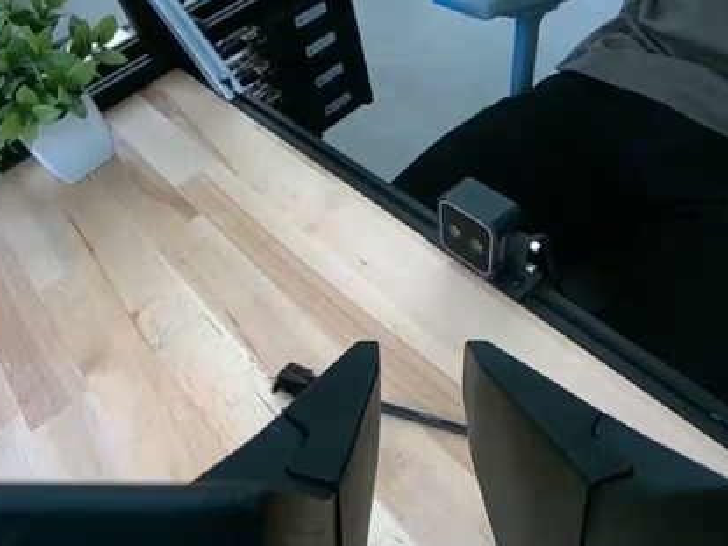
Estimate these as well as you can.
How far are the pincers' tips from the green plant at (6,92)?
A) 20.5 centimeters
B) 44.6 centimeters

B

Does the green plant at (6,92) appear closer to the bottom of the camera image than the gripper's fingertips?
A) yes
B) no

B

